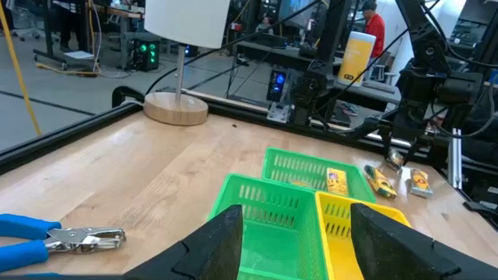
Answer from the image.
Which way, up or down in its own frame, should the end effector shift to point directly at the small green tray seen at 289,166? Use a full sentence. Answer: In the tool frame, pointing straight at the small green tray seen at 289,166 requires the gripper to move down.
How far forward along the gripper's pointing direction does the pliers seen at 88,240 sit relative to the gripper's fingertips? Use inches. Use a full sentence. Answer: For the fingertips to be even with the pliers seen at 88,240, the arm must advance 5.3 in.
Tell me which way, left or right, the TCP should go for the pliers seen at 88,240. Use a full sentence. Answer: To center on the pliers seen at 88,240, the arm must translate left.
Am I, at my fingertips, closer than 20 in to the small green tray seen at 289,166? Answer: Yes
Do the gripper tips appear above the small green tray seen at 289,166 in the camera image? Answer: No.
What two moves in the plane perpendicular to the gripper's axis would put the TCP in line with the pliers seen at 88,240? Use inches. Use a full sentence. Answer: The sideways and vertical offset from the gripper's axis to the pliers seen at 88,240 is 7.1 in to the left and 4.1 in down.
